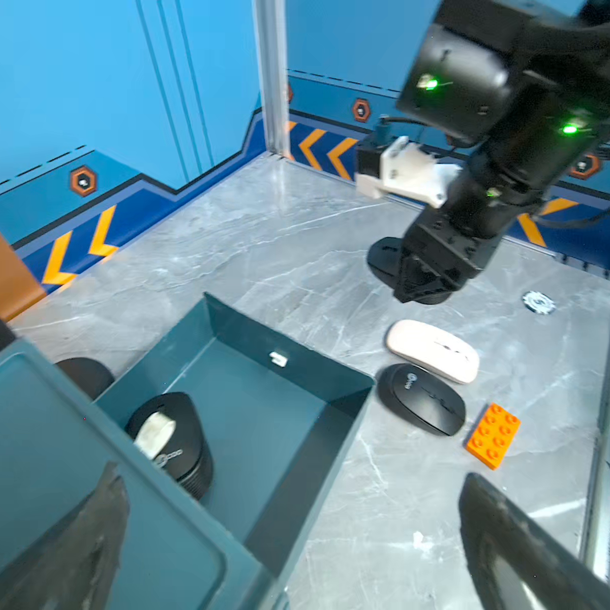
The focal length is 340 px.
<question>Say whether the black mouse near 416,395 is less than 200 mm from the pincer tips. (yes/no)</question>
<answer>No</answer>
